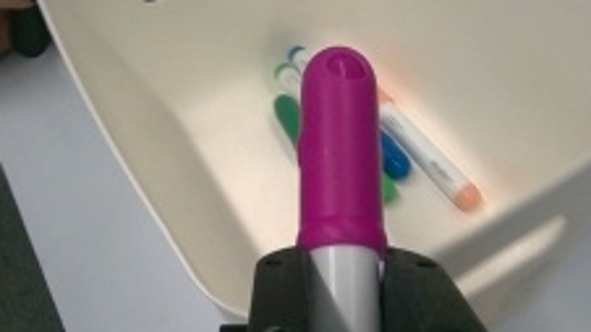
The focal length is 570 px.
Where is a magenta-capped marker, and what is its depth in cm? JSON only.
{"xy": [341, 173], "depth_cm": 11.9}
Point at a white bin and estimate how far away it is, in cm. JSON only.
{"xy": [581, 27], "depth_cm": 22.1}
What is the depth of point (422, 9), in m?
0.32
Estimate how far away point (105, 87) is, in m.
0.33
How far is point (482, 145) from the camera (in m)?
0.33
